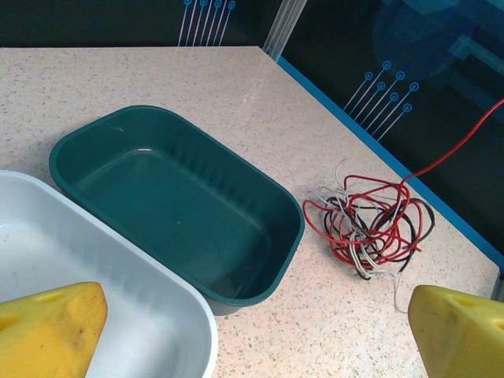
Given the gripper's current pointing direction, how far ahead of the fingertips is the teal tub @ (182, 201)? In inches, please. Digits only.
10.0

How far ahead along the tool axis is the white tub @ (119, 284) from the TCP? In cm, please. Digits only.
13.5

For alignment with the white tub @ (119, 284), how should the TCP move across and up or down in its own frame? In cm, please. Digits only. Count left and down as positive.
[+12.3, +12.9]

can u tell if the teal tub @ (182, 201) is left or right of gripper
left

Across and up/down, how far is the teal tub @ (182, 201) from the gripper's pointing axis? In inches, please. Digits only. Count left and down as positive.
[+3.6, +4.3]

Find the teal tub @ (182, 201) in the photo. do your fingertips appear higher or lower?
lower

